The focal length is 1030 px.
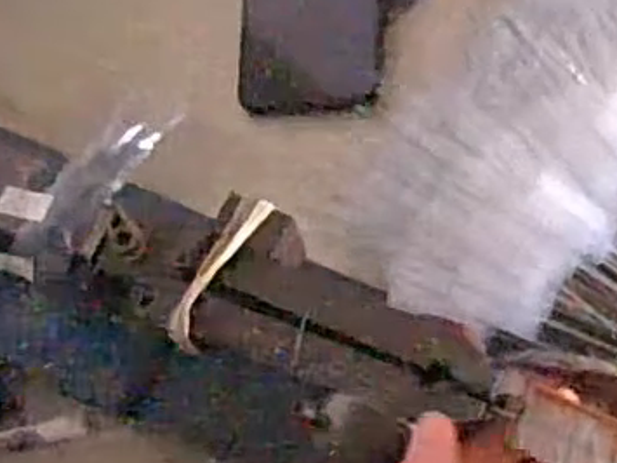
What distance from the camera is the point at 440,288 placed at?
0.422 meters

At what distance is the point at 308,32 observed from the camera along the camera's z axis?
0.567m

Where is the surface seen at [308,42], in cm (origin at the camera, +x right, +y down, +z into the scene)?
(0.1, -9.9, 56.5)

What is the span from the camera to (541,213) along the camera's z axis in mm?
393

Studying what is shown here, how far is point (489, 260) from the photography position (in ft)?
1.344

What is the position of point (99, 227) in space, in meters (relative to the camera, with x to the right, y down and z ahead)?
(-0.072, -0.001, 0.378)

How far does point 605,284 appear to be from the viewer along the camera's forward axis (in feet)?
1.351

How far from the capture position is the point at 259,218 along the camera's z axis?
1.171 feet

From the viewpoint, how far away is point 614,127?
0.372 m

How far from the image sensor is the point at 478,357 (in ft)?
1.328

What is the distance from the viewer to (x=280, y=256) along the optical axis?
36.4 cm

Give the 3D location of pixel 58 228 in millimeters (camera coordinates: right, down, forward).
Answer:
(-86, 0, 375)

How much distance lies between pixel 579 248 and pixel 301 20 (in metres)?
0.236

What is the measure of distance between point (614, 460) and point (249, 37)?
0.336 meters
